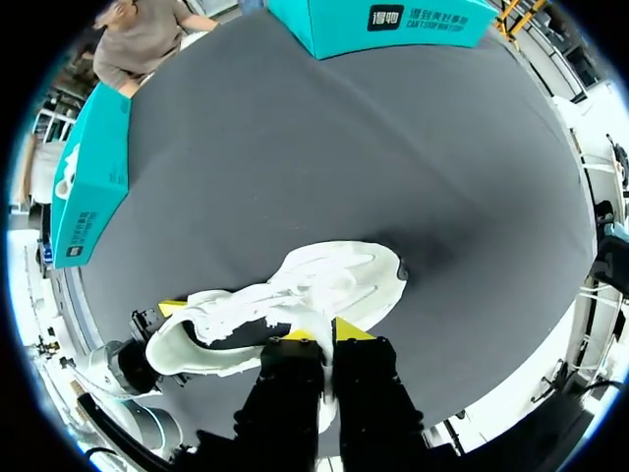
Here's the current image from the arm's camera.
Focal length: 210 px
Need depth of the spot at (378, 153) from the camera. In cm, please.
22.4
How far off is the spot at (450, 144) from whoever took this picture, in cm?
21.9
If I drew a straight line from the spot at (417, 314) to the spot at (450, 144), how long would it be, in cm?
22.7
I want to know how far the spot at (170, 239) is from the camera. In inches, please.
9.4
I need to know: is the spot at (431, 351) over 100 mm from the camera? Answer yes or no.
Yes
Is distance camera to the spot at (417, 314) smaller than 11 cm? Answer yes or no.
No
